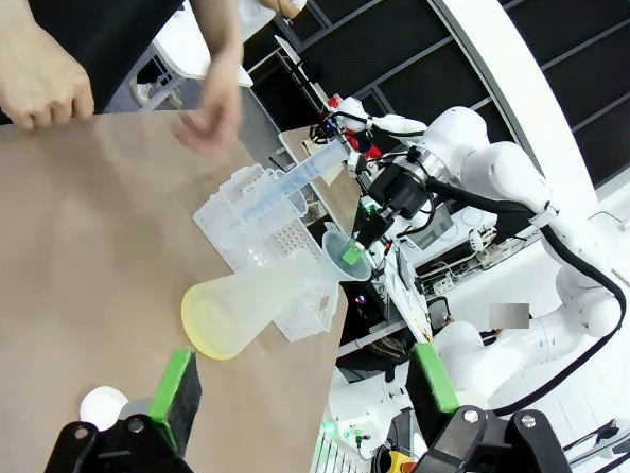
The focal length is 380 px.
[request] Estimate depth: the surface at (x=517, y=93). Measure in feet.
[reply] About 12.1 ft.
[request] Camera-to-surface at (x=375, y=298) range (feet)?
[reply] About 9.8 ft.
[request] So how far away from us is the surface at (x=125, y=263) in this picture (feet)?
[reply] About 1.3 ft.
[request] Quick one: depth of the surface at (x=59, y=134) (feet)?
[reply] About 1.3 ft.
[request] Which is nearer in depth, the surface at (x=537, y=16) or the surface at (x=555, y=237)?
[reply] The surface at (x=555, y=237).
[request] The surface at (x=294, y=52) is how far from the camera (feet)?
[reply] About 13.3 ft.
